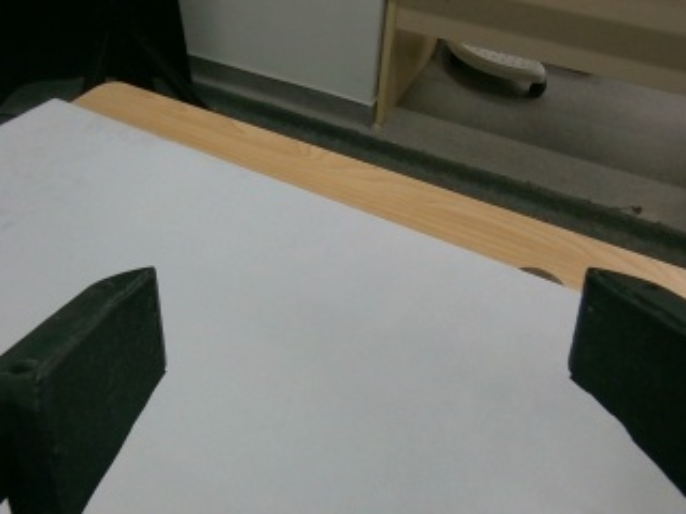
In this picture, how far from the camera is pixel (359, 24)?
It's about 1.341 m away.
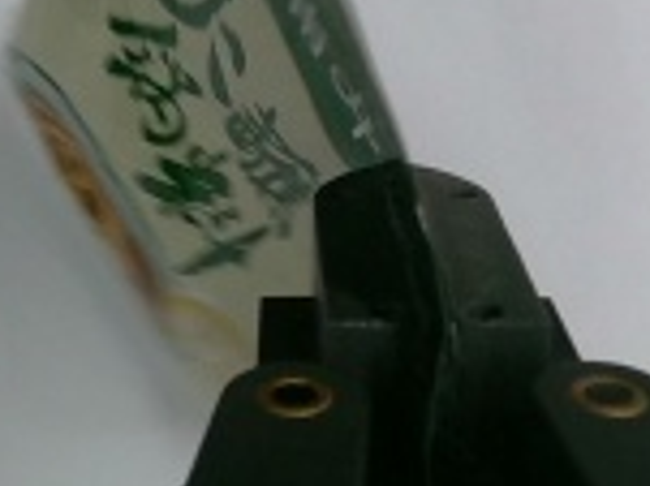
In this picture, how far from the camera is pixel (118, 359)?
It's about 0.235 m away.
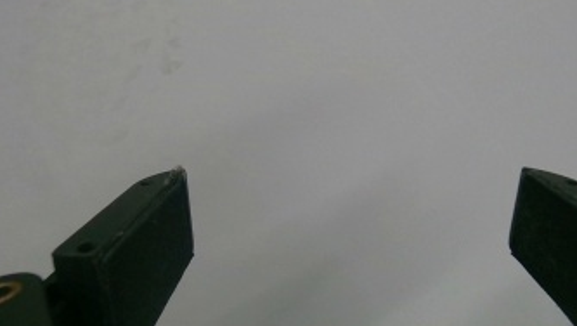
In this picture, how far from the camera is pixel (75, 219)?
It's about 0.177 m away.
